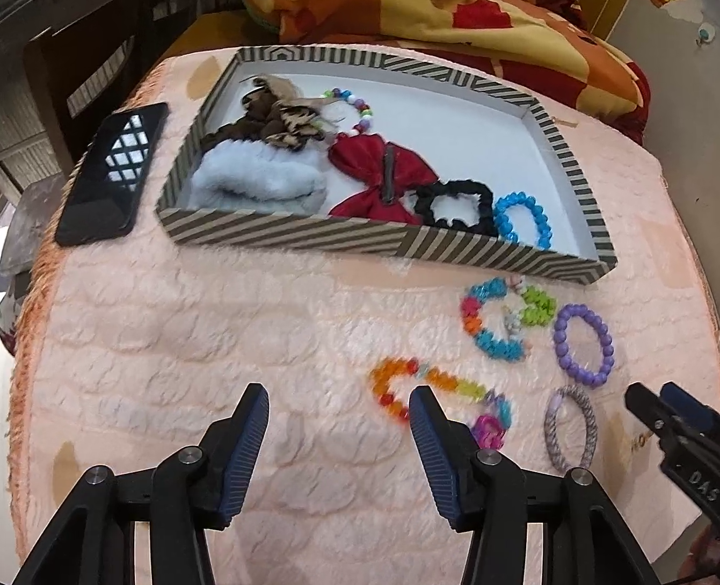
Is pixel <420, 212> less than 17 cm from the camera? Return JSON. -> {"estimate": false}
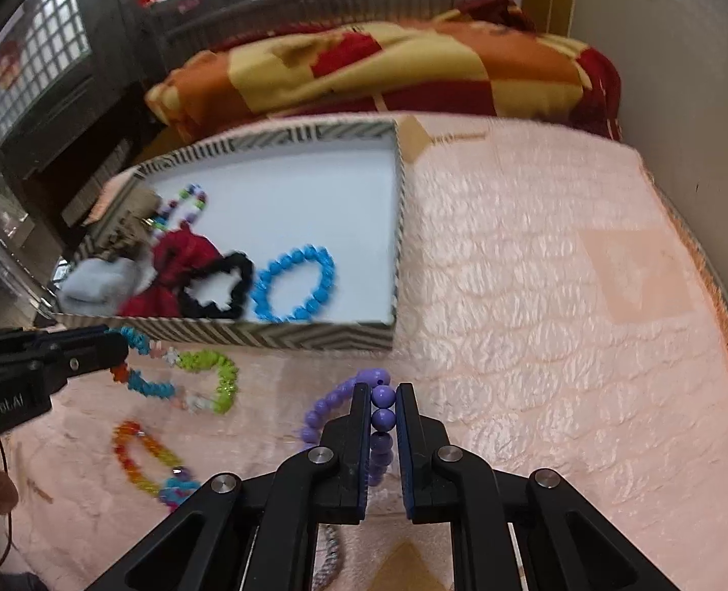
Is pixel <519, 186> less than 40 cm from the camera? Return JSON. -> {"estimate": true}
